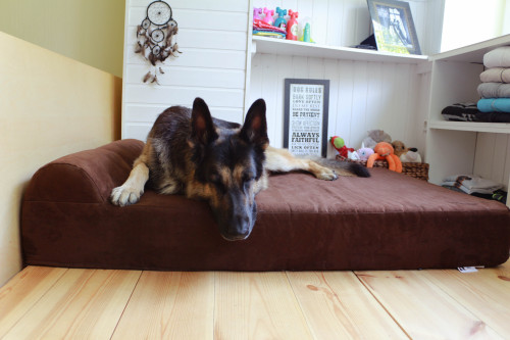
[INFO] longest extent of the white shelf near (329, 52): 0.88 m.
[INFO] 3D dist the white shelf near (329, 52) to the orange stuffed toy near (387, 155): 0.61 m.
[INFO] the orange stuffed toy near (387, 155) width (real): 0.17 m.
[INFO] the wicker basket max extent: 0.48 m.
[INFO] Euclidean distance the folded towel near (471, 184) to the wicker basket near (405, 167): 0.34 m.
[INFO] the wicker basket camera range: 2.63 m.
